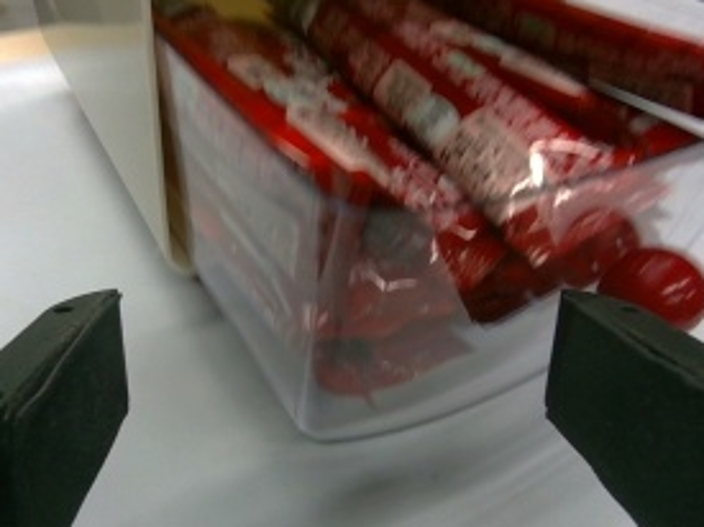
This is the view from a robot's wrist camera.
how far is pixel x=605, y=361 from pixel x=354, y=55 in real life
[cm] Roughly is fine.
Close to 10 centimeters.

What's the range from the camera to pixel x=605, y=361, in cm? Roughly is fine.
I'd estimate 8 centimeters.

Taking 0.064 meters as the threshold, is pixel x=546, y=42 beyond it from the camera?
Yes

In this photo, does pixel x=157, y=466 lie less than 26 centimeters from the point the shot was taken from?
Yes

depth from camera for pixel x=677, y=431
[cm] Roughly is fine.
Maybe 7 centimeters.

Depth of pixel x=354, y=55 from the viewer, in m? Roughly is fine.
Its depth is about 0.15 meters.

